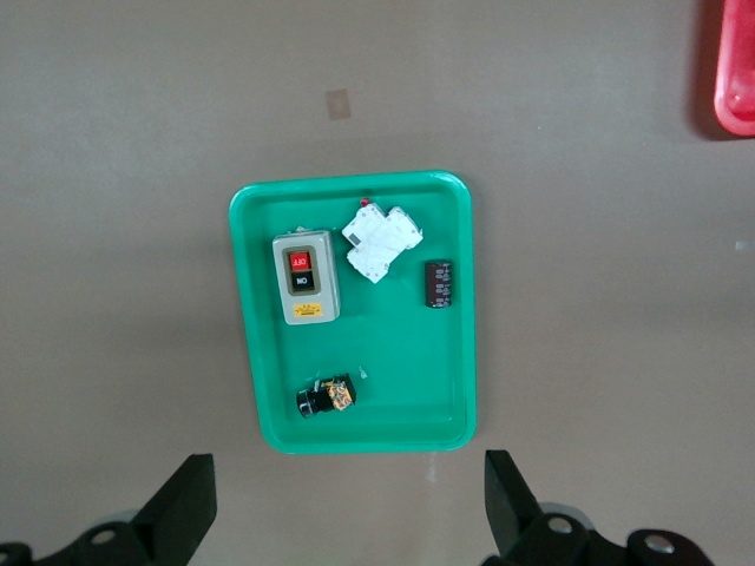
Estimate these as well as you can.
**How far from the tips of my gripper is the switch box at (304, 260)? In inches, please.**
It's 13.3 inches.

